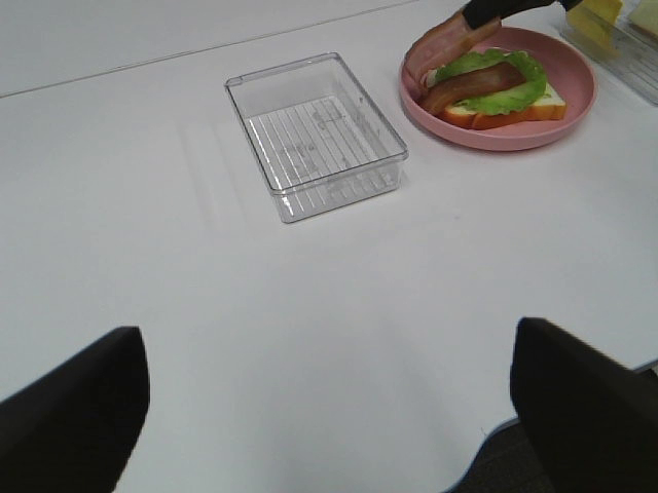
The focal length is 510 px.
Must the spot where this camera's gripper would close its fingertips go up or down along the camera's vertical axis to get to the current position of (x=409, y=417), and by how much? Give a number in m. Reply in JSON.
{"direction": "down", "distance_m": 0.102}

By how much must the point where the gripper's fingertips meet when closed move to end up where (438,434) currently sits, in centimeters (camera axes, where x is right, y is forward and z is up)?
(7.5, 22.3, -11.0)

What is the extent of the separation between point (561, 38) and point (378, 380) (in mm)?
528

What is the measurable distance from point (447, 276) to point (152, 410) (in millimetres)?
250

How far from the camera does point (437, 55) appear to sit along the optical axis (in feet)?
1.826

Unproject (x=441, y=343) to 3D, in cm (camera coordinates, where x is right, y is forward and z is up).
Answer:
(8.7, 38.7, -9.1)

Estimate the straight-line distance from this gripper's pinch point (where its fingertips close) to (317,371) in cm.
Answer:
26.8

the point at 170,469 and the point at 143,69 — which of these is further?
the point at 143,69

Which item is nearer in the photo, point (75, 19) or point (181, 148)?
point (181, 148)

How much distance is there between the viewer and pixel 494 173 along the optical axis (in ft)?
1.657

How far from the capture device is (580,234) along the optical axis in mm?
449

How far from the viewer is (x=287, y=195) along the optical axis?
0.447 meters

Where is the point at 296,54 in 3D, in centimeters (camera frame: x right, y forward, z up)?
(-4.0, 66.7, 22.2)

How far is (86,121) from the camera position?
593 millimetres

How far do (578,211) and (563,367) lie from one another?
16.28 inches

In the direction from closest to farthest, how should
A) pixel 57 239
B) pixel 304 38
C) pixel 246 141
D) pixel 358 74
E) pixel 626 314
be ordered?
pixel 626 314, pixel 57 239, pixel 246 141, pixel 358 74, pixel 304 38

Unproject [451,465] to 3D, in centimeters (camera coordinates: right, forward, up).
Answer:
(8.1, 33.0, -15.6)

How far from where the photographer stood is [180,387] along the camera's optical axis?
375 mm

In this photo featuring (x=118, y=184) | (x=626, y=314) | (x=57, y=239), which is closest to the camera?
(x=626, y=314)

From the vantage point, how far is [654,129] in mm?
535

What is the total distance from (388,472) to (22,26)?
789 millimetres

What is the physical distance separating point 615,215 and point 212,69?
1.602 feet

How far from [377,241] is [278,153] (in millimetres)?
159

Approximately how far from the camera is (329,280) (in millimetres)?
431

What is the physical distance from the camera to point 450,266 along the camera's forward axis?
1.423 feet

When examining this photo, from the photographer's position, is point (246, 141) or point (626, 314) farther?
point (246, 141)

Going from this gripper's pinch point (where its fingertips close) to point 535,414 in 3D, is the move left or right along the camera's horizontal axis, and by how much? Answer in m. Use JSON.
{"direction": "right", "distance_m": 0.045}
